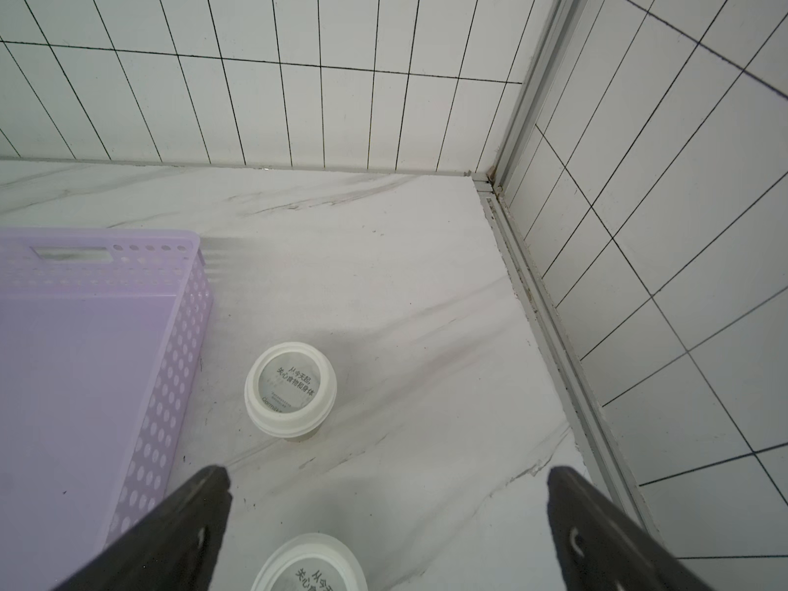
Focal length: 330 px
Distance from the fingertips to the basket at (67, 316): 42.5 cm.
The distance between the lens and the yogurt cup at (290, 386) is 27.0 cm.
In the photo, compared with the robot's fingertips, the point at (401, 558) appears lower.
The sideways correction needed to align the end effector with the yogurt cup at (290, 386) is 8.1 cm to the left.
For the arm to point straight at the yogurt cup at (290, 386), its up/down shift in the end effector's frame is 9.5 cm down.
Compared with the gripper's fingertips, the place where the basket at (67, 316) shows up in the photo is higher.
